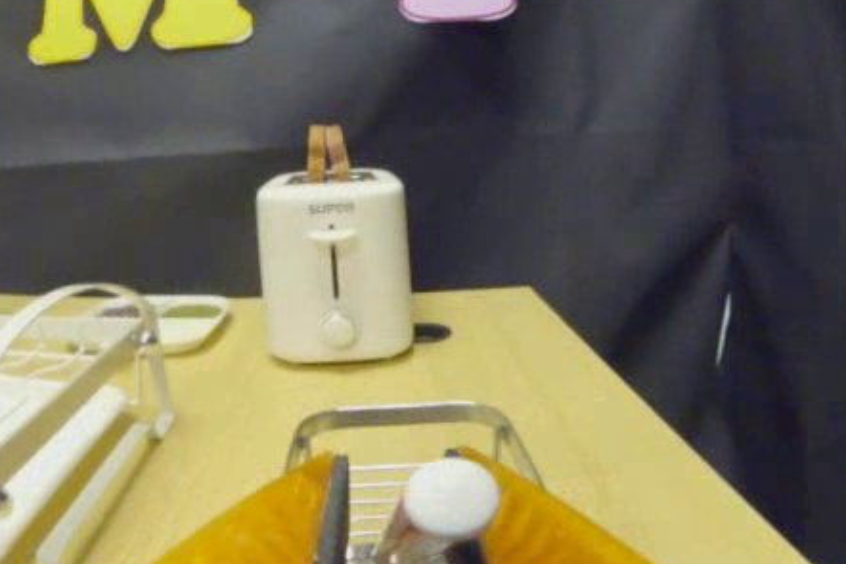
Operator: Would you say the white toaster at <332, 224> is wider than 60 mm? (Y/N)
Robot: Y.
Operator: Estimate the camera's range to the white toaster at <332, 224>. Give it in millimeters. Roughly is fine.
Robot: 477 mm.
